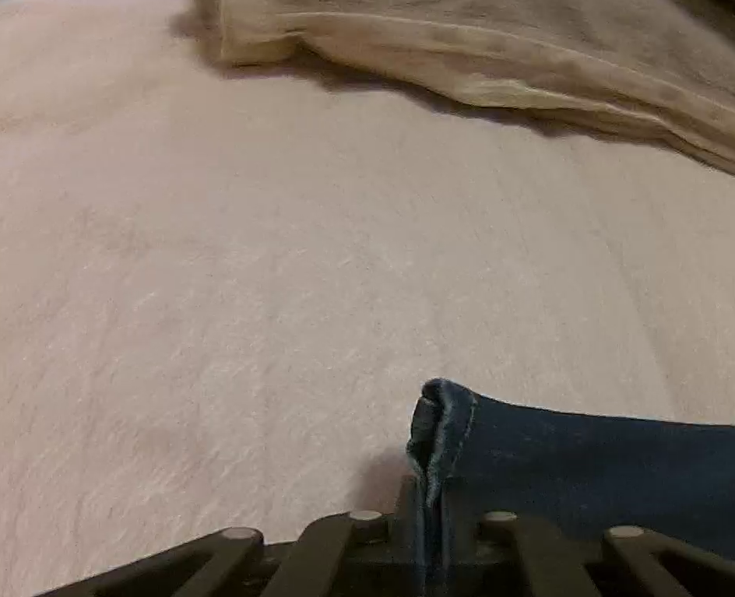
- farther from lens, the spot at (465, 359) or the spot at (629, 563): The spot at (465, 359)
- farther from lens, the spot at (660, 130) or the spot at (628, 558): The spot at (660, 130)
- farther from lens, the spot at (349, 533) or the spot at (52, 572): The spot at (52, 572)
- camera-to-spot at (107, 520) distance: 15 centimetres
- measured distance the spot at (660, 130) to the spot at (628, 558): 36 centimetres
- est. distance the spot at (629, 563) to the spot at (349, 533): 5 centimetres
